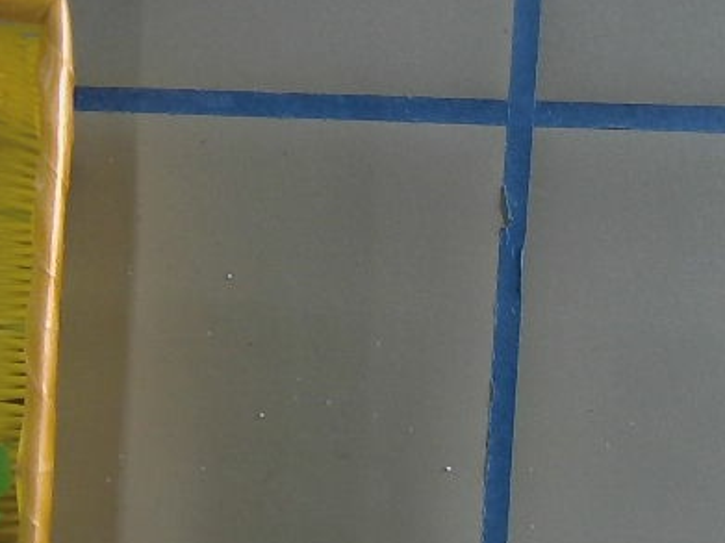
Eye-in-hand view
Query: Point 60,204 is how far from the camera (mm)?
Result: 296
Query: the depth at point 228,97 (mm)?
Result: 353
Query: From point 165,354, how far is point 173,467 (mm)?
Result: 46
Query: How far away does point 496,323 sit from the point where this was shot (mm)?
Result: 332
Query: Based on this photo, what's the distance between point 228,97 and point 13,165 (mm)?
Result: 90
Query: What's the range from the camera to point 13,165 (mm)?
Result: 356
